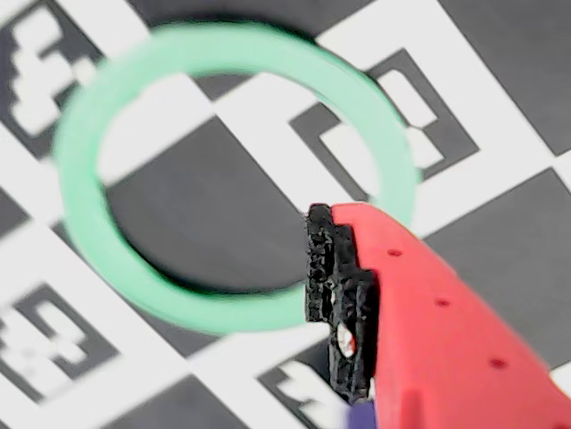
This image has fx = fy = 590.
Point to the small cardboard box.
not in frame
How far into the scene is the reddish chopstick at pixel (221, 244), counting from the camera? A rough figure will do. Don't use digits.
not found
